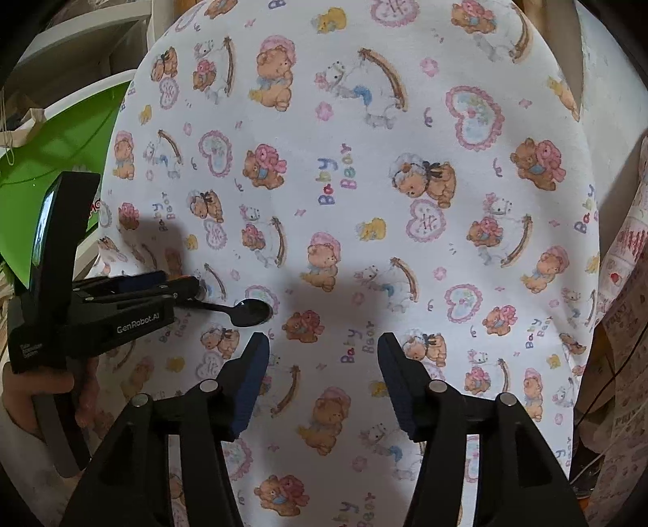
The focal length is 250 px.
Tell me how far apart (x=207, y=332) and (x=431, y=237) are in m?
0.193

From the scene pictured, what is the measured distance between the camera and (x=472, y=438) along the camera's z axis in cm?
11.9

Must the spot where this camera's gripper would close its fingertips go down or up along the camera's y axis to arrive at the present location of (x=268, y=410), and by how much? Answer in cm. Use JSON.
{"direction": "down", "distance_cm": 5.7}

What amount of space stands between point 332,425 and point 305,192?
15.0 centimetres

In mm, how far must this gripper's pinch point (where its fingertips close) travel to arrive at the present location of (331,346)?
59

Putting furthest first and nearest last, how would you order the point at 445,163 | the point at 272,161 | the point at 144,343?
the point at 144,343 > the point at 272,161 > the point at 445,163

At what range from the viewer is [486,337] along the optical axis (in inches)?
6.74

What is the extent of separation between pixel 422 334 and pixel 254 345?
138mm

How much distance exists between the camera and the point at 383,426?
0.137 m

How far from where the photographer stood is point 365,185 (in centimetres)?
13.9

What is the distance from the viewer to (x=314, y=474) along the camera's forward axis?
116 millimetres

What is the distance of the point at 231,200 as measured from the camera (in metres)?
0.172

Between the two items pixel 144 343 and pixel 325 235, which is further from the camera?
pixel 144 343

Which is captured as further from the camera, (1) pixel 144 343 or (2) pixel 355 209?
(1) pixel 144 343

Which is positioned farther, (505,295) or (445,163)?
(505,295)

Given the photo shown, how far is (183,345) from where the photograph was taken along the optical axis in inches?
7.33

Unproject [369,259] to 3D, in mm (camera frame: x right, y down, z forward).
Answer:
(31, -10, 168)

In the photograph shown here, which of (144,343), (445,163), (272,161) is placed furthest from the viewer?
(144,343)

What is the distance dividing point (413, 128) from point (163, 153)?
189mm

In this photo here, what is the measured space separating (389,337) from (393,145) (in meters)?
0.099

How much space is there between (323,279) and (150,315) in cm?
12.4

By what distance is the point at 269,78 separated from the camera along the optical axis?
10.8cm

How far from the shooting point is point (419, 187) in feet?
0.429

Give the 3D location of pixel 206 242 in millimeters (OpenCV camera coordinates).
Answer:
(-105, -28, 204)

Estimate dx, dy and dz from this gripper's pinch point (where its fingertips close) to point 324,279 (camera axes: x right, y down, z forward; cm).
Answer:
(-0.1, -3.2, 5.7)

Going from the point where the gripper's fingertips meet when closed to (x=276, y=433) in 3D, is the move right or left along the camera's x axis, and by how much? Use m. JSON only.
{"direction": "left", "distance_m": 0.033}

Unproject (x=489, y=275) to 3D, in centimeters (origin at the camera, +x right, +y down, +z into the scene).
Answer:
(11.8, 0.2, 15.0)
